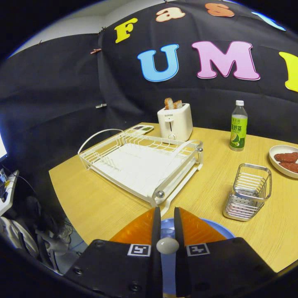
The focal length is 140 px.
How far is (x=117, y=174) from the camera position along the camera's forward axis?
1.468ft

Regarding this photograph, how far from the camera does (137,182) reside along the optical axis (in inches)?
15.26

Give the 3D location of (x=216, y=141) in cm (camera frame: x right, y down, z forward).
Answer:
(29.1, -4.1, 53.2)

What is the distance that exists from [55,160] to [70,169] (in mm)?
525

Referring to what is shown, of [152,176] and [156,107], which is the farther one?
[156,107]

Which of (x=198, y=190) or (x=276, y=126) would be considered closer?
(x=198, y=190)

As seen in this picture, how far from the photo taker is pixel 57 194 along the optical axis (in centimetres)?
40.4

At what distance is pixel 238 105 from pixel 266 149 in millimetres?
234

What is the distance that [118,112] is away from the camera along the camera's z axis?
1111 mm

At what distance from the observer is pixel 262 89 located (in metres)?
0.43

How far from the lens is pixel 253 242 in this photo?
12.9cm

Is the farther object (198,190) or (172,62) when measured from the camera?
(172,62)

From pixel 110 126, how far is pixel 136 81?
51.7cm

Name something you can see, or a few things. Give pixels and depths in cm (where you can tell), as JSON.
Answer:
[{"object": "metal wire basket", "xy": [248, 191]}, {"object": "white toaster", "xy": [175, 121], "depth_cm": 51.9}, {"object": "green-labelled bottle", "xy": [239, 125], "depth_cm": 38.4}, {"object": "small tray", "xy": [141, 129], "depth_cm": 81.2}, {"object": "white dish rack", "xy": [142, 163], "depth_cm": 48.4}, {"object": "blue plate", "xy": [227, 234]}]

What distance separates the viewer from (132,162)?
1.649 feet

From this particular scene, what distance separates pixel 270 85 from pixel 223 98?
28.9 cm

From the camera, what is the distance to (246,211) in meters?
0.18

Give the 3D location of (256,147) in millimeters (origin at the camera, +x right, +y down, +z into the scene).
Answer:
(420, -12, 416)
